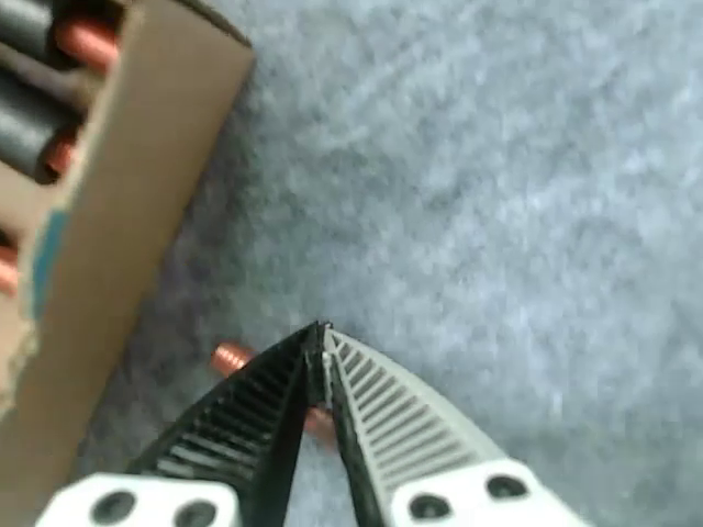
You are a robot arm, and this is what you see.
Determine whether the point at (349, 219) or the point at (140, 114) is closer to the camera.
The point at (140, 114)
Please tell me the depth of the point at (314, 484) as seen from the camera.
13.3 cm
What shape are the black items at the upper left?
They are cylindrical, like short tubes.
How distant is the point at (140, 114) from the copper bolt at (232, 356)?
6.7 cm
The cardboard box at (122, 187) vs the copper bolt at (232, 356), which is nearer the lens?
The cardboard box
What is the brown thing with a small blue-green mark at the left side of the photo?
It is an open cardboard box.
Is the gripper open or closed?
Closed, with its tips together.
